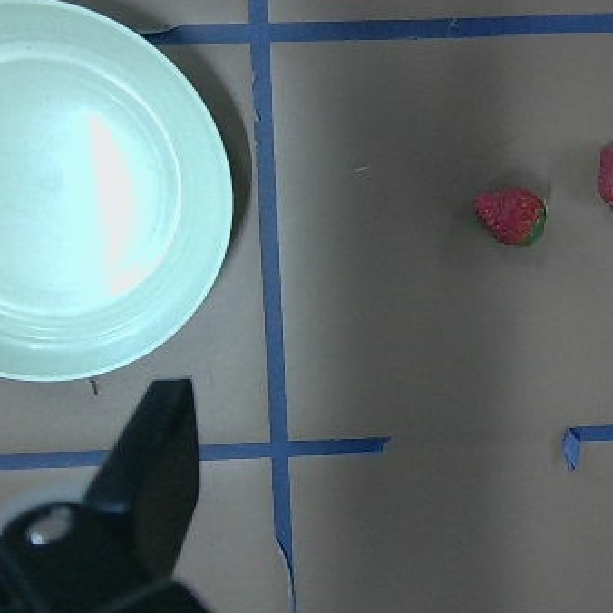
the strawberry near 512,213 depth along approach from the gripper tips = 278 millimeters
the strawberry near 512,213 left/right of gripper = right
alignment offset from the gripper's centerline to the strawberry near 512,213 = 46 millimeters to the right; 29 millimeters down
